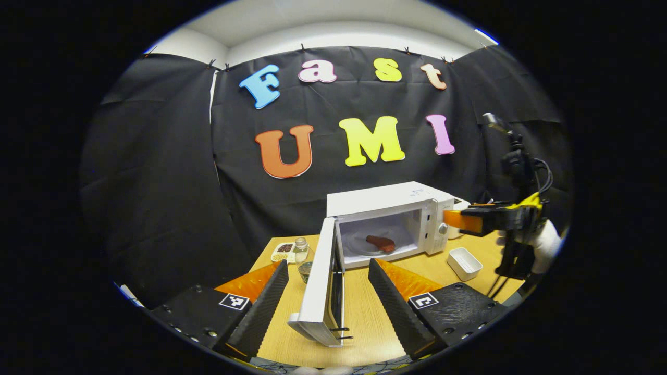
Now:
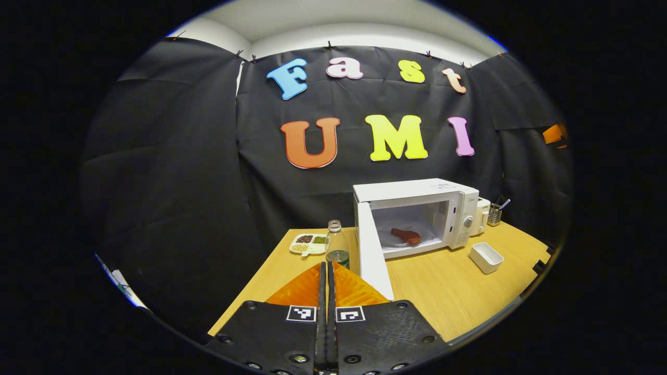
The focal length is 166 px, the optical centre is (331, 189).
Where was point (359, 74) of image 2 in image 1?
[333, 77]
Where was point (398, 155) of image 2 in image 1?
[374, 158]
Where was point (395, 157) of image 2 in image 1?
[371, 161]
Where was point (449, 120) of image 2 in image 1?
[427, 118]
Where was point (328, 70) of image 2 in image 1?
[300, 74]
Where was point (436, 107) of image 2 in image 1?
[413, 106]
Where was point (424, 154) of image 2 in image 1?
[401, 155]
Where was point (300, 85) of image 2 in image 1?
[273, 93]
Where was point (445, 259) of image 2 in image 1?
[421, 265]
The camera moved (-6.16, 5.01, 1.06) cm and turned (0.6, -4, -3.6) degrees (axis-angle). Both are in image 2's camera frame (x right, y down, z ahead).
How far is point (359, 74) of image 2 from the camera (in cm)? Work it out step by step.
Same point in image 1: (333, 77)
Lens distortion: too large to triangulate
Estimated depth ~ 77.5 cm
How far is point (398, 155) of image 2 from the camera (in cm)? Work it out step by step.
Same point in image 1: (374, 158)
Lens distortion: too large to triangulate
Estimated depth ~ 85.4 cm
